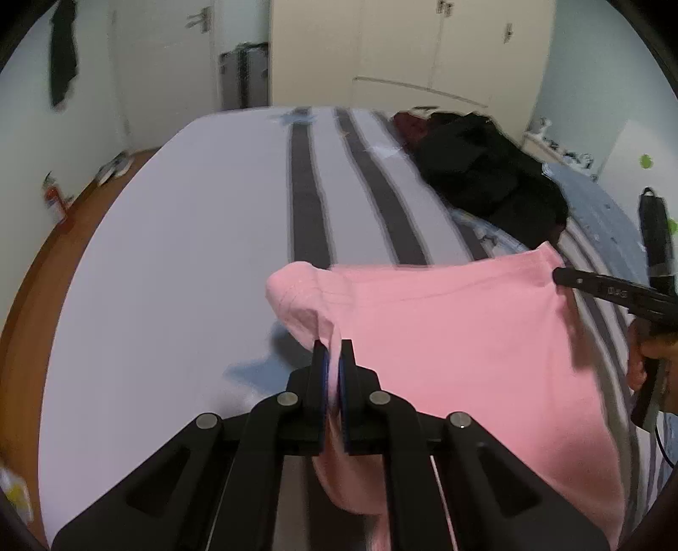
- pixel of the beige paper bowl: no beige paper bowl visible
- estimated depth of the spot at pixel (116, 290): 19.7cm
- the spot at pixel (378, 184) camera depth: 33.1cm
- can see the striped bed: YES
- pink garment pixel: (457, 339)
